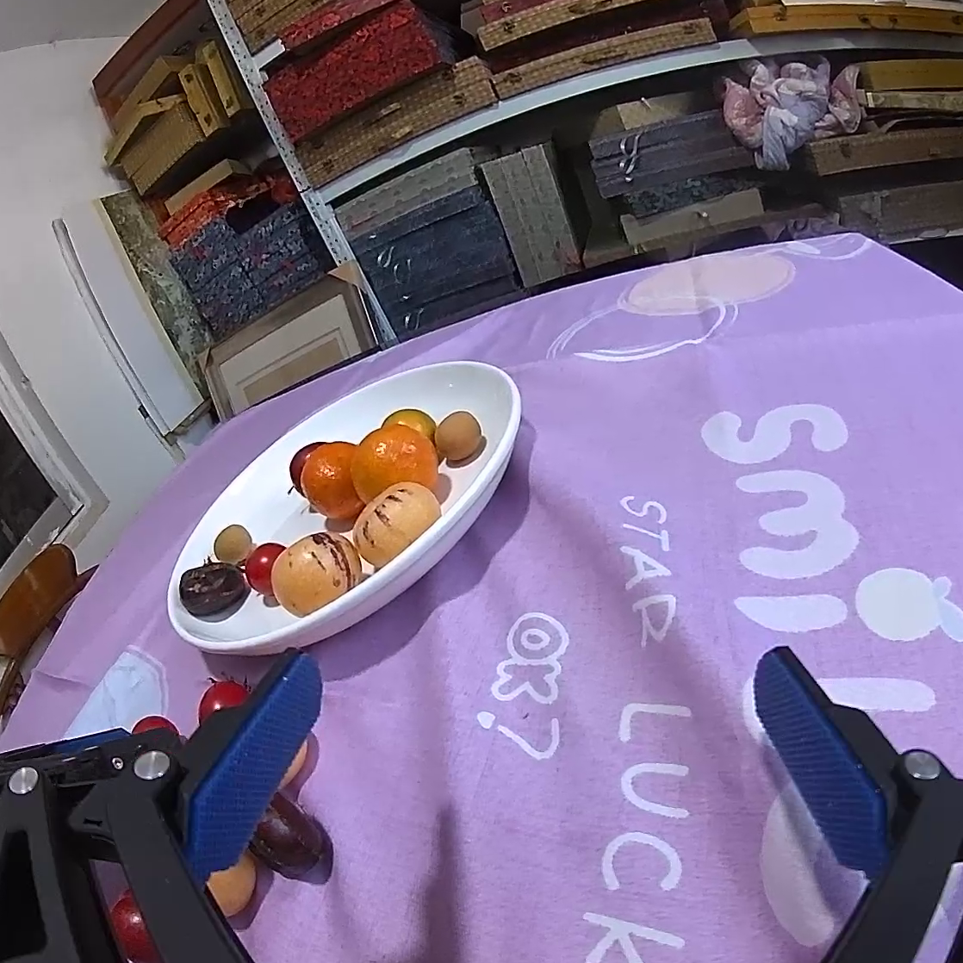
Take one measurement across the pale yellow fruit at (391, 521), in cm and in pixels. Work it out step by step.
Physical span ≈ 4.3 cm
Endpoints: (358, 551), (428, 489)
Span in pixels = √((428 − 358)² + (551 − 489)²) = 94 px
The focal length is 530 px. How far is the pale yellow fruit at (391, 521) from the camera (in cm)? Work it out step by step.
Depth = focal length × physical span / span in pixels = 530 × 4.3 / 94 = 24.2 cm
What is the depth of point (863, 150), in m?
0.792
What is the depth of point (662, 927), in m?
0.105
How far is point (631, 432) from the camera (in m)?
0.282
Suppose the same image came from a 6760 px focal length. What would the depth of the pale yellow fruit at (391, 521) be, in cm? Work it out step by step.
Depth = focal length × physical span / span in pixels = 6760 × 4.3 / 94 = 309.2 cm
